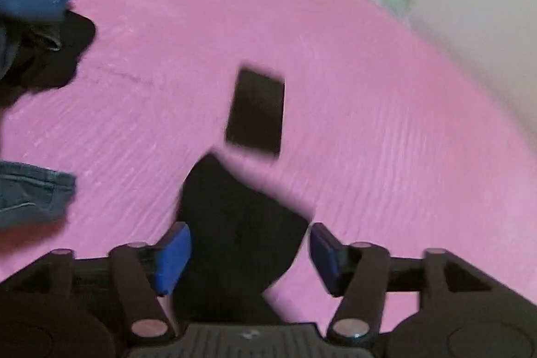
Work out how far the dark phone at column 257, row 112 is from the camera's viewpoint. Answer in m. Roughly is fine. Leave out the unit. 0.46
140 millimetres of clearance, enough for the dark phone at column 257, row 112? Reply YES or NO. YES
